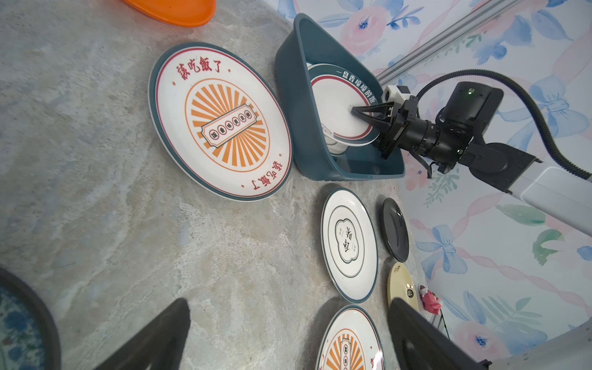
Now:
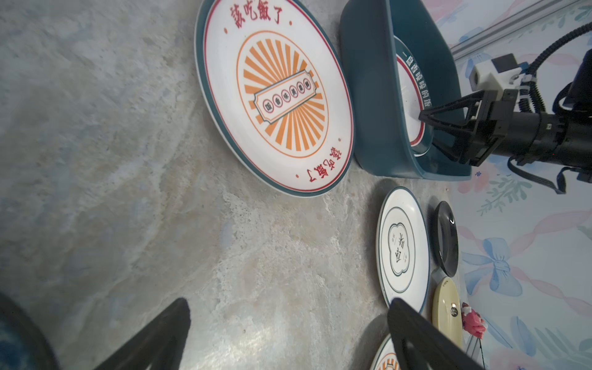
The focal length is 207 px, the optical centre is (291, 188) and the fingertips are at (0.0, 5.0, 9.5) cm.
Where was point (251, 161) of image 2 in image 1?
[200, 176]
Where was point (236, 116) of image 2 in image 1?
[186, 144]
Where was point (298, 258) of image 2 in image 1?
[249, 252]
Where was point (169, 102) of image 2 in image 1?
[131, 139]
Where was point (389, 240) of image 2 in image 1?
[336, 233]
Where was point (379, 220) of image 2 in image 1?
[321, 217]
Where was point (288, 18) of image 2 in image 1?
[227, 67]
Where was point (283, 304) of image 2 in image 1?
[238, 288]
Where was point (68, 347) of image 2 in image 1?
[60, 322]
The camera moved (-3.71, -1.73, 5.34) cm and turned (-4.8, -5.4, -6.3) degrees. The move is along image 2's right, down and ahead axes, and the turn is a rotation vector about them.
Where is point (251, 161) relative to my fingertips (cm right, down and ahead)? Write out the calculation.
Match in image 1: (200, 176)
Lens distortion: small
With the camera's turn undone = (200, 176) rotated by (4.8, 5.4, 6.3) degrees = (224, 151)
Disparity in x = 224 - 251 = -27 px
Pixels from centre = 224 - 291 = -67 px
Depth = (focal length × move right - pixels from centre × move ahead) / disparity = (207 × (-3.71) - (-67) × 5.34) / (-27) = (-767.97 - (-357.78)) / (-27) = -410.19 / (-27) = 15.2 cm
Right of the camera = (x - centre x) × depth / focal length = (251 - 291) × 15.2 / 207 = -2.9 cm
Down from the camera = (y - centre y) × depth / focal length = (161 - 188) × 15.2 / 207 = -2.0 cm
From the fingertips = (right, down, depth) - fingertips = (-2.9, -2.0, 15.2) - (0.0, 5.0, 9.5) = (-2.9, -7.0, 5.7) cm
If I closed now, would that point be between the fingertips? no
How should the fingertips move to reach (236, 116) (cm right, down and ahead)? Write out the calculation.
Match in image 1: (186, 144)
Lens distortion: small
With the camera's turn undone = (186, 144) rotated by (4.8, 5.4, 6.3) degrees = (214, 118)
Disparity in x = 214 - 236 = -22 px
Pixels from centre = 214 - 291 = -77 px
Depth = (focal length × move right - pixels from centre × move ahead) / disparity = (207 × (-3.71) - (-77) × 5.34) / (-22) = (-767.97 - (-411.18)) / (-22) = -356.79 / (-22) = 16.2 cm
Right of the camera ≈ -4.3 cm
Down from the camera ≈ -5.3 cm
From the fingertips = (right, down, depth) - fingertips = (-4.3, -5.3, 16.2) - (0.0, 5.0, 9.5) = (-4.3, -10.3, 6.7) cm
If I closed now, would that point be between the fingertips? no
